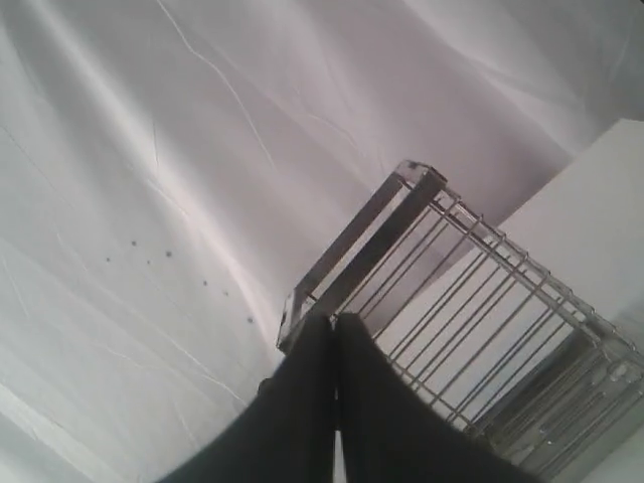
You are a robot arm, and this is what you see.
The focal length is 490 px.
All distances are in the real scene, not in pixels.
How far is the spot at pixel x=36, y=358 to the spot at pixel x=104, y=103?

51.3cm.

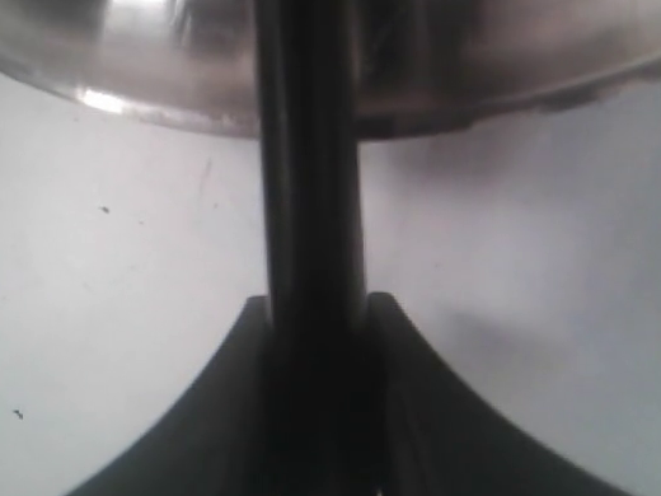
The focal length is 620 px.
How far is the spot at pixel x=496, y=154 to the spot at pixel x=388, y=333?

4.0cm.

